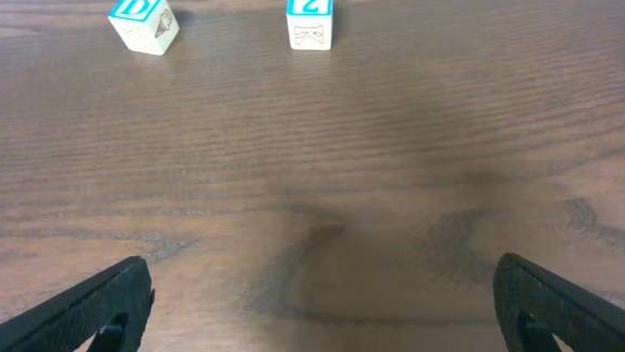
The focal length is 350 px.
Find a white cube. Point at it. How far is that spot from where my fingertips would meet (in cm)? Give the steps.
Where the fingertips would meet: pixel (315, 284), depth ≈ 9.5 cm
White cube: pixel (142, 17), depth ≈ 23.7 cm
Ahead = object depth - fingertip depth = 23.7 - 9.5 = 14.2 cm
Right of the fingertips ≈ -11.8 cm
Down from the fingertips ≈ -12.7 cm
Total distance = sqrt(ahead^2 + right^2 + down^2) = sqrt(14.2^2 + (-11.8)^2 + (-12.7)^2) = 22.4 cm
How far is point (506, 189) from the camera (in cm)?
20.0
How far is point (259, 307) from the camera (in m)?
0.174
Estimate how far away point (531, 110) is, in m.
0.225
